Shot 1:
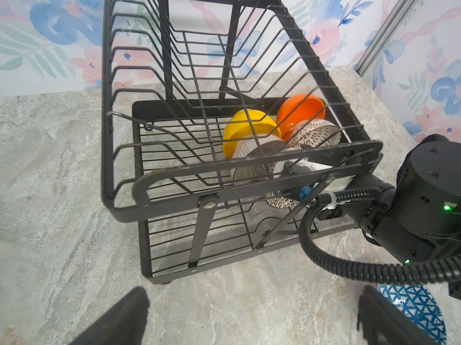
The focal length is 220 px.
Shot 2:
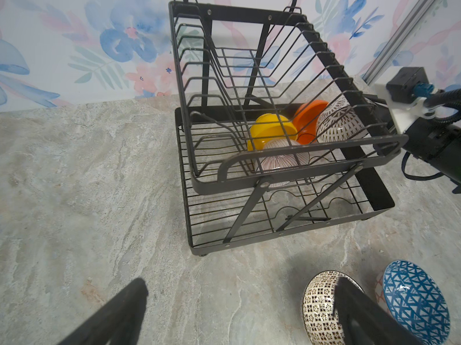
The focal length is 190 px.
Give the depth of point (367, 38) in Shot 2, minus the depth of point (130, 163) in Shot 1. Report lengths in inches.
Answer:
7.8 in
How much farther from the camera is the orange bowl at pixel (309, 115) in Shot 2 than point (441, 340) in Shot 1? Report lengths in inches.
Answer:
6.2 in
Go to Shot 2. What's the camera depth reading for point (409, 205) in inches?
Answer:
18.3 in
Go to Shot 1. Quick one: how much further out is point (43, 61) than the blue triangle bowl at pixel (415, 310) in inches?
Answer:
4.0 in
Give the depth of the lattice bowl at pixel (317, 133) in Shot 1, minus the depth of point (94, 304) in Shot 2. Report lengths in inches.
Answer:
3.3 in
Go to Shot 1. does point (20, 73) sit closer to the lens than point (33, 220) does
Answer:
no
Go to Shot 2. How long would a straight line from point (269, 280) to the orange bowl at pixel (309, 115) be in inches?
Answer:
13.6 in
